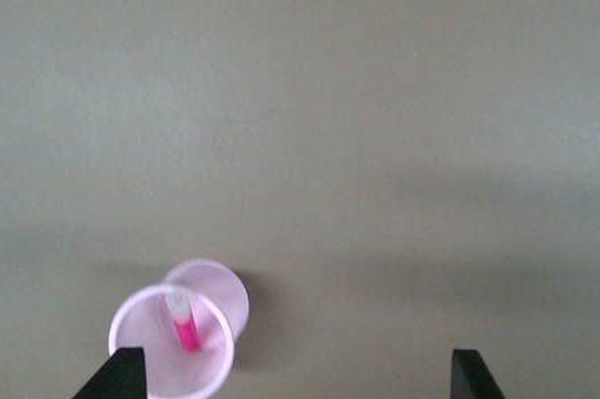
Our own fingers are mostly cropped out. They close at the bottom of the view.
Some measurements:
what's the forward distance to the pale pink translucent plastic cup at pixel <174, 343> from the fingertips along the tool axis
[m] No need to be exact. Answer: 0.28
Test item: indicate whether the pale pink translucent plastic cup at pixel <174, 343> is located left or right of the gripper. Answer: left
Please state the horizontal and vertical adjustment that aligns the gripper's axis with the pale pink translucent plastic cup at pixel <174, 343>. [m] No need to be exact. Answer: 0.13 to the left, 0.10 down
